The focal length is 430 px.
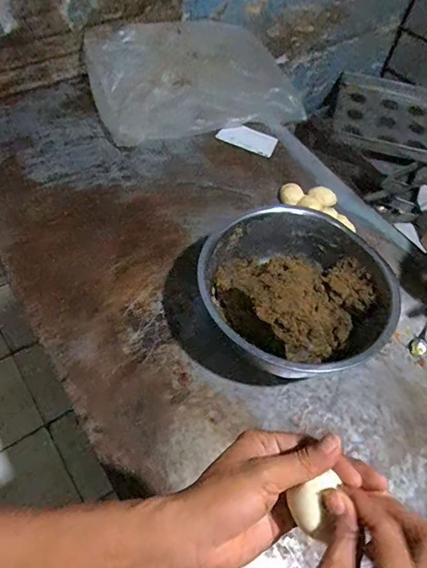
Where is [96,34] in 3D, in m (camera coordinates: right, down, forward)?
(-0.317, -0.678, 1.176)

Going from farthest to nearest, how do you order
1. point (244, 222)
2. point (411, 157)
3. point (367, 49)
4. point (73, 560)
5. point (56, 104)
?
point (367, 49), point (411, 157), point (56, 104), point (244, 222), point (73, 560)

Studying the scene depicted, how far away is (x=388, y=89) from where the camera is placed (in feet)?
6.138

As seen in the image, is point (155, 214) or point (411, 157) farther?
point (411, 157)

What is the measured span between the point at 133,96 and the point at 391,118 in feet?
3.827

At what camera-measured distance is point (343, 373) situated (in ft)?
2.628

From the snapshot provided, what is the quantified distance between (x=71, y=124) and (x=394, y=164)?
4.127ft

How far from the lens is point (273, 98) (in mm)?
1196

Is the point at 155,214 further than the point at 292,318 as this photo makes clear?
Yes

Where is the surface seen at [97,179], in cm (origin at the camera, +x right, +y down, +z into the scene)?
(-27.5, -25.0, 103.2)

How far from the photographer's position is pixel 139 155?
105.5 cm

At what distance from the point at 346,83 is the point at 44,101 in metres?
1.335

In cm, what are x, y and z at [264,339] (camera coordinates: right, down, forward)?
(9.9, 10.7, 83.6)

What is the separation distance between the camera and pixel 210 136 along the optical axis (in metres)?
1.114

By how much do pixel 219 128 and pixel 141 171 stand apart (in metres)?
0.240

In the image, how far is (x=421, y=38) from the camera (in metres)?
1.948

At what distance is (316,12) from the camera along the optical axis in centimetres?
157.3

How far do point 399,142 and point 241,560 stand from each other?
69.54 inches

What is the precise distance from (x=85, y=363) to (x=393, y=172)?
4.883 feet

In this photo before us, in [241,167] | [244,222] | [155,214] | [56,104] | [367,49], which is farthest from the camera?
[367,49]

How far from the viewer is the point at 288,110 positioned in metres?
1.208

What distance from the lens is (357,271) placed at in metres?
0.842

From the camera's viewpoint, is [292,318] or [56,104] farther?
[56,104]
